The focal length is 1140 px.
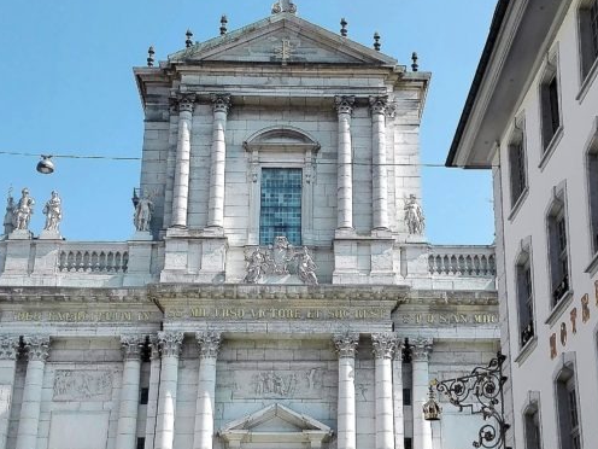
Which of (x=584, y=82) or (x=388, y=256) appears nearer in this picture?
(x=584, y=82)

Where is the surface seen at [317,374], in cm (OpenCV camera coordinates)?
(64, 502, 3878)

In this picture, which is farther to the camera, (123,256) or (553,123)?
(123,256)

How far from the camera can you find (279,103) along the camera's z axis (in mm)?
42683

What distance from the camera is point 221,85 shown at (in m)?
42.7

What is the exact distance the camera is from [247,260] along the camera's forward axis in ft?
131

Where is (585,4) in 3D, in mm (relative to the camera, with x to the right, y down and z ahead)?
(4480, -3442, 17514)

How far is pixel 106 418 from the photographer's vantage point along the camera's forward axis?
38.7 meters

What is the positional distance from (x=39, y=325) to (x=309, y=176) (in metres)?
10.7

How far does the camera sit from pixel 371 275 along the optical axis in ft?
130

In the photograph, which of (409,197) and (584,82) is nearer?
(584,82)

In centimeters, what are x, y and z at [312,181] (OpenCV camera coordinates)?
(51, -156, 4176)

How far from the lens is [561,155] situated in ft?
59.5

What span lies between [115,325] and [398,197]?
438 inches

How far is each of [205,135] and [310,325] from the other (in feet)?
27.9

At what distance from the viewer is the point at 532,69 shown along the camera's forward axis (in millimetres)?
20317

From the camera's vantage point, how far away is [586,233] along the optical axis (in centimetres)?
1644

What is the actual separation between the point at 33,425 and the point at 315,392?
9.21m

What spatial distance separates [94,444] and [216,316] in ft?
18.6

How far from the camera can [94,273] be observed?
40.7 m

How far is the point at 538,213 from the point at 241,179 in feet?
76.5
